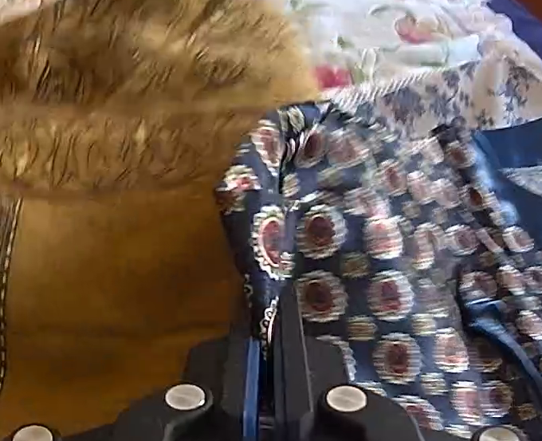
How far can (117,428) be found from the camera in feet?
0.23

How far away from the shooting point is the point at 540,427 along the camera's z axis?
0.15 m

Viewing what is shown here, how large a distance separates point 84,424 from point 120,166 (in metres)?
0.08

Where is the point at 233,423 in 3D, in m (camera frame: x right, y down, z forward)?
(-0.006, 0.033, 0.076)

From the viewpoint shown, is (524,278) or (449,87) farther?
(449,87)

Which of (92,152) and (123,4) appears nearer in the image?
(92,152)

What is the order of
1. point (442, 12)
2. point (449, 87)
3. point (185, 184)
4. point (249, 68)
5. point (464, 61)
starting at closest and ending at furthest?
point (185, 184) → point (249, 68) → point (449, 87) → point (464, 61) → point (442, 12)

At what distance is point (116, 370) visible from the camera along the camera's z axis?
12.7cm

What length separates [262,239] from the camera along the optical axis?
4.61 inches

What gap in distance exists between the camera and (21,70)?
6.88 inches

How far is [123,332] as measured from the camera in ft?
0.44

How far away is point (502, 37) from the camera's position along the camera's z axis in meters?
0.94

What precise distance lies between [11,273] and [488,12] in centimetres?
119.2

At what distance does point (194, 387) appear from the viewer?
0.08 m

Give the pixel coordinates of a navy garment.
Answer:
[438,283]

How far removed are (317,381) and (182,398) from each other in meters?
0.03

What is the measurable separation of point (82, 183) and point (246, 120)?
6.1 centimetres

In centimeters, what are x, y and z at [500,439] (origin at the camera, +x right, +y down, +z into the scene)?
(3.6, 3.5, 6.6)

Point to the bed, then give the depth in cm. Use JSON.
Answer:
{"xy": [382, 19], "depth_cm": 91.9}
